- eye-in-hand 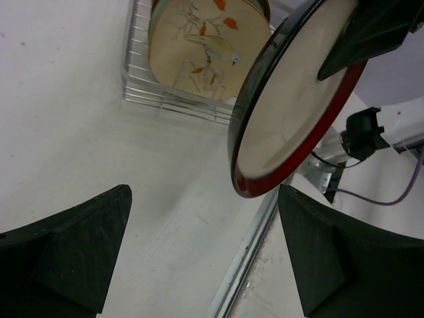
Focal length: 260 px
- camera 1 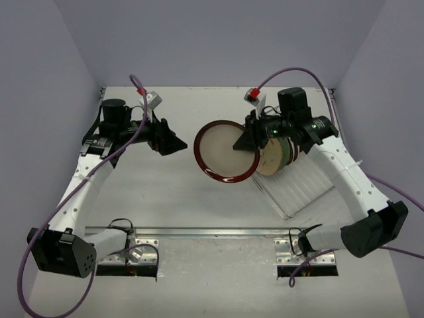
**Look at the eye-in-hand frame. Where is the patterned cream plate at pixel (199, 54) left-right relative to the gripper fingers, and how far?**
left by 1.7 centimeters

